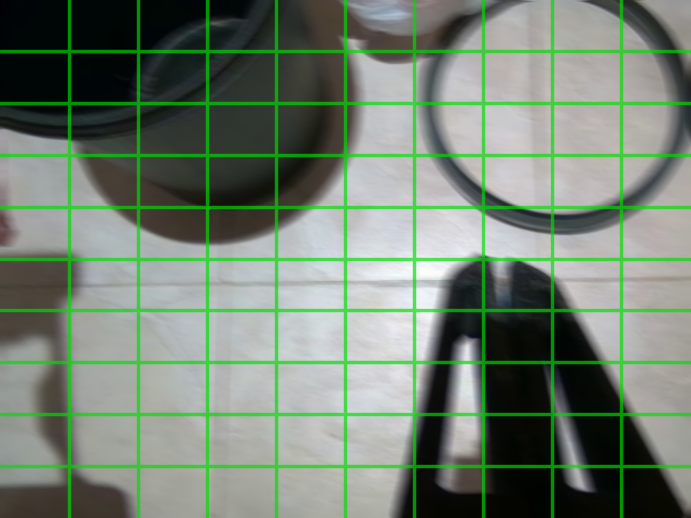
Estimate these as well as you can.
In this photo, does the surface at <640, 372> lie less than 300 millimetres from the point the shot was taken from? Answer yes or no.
no

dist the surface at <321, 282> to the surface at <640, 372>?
312 millimetres

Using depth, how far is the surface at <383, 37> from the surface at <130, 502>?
507 millimetres

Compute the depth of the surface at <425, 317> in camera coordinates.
635 millimetres

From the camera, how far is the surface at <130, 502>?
648 millimetres

